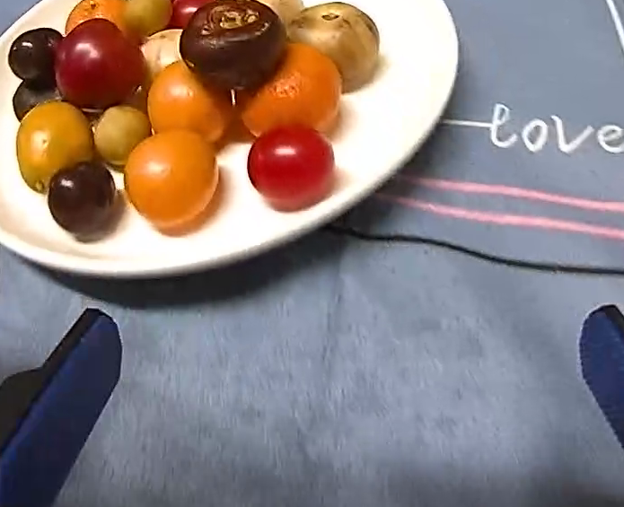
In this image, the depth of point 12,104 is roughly 24.9 cm.
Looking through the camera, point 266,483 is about 16.5 cm away.
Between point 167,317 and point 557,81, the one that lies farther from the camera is point 557,81.
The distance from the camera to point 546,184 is 21.2 cm.
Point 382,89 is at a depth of 24.8 cm.
